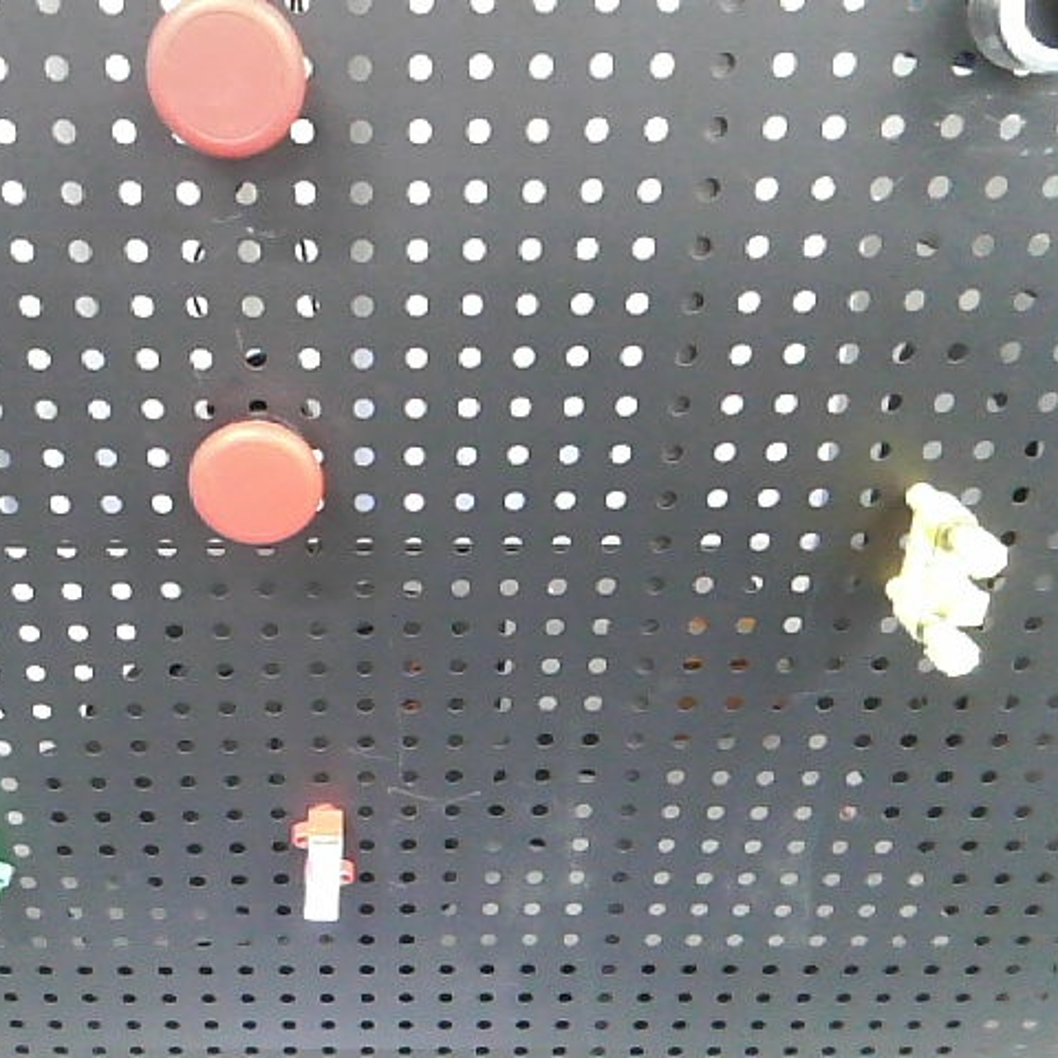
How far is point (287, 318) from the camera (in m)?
0.313
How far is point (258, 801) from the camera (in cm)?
39.1
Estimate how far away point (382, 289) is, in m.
0.310
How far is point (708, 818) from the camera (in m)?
0.398
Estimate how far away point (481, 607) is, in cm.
35.7
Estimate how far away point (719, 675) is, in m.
0.372
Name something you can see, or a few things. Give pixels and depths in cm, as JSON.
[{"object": "black perforated pegboard panel", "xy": [236, 527], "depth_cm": 31.7}]
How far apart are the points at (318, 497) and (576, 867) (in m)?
0.190
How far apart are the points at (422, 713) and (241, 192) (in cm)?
18.3
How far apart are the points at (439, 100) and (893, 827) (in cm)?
30.3
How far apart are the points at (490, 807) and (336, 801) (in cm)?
5.6
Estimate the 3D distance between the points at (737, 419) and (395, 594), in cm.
11.9
